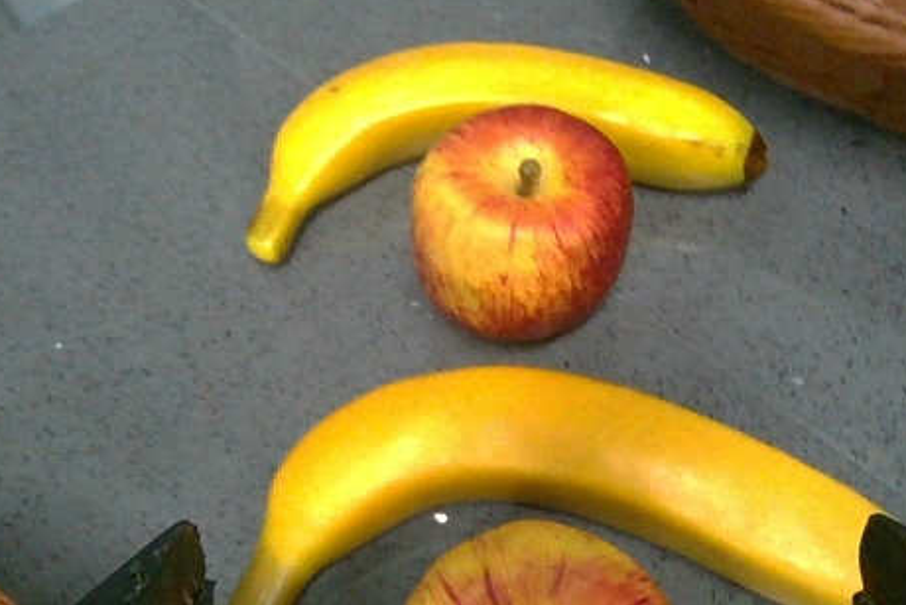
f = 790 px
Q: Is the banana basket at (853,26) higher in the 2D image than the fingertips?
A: Yes.
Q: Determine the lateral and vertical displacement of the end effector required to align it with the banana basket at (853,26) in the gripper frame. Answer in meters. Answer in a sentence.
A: In the gripper's own frame, pointing the fingers straight at the banana basket at (853,26) calls for a shift of 0.128 meters right and 0.037 meters up.
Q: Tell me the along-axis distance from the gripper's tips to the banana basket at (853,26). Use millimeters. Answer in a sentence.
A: Projected onto the approach axis, the distance from the fingertips to the banana basket at (853,26) comes to 205 millimeters.
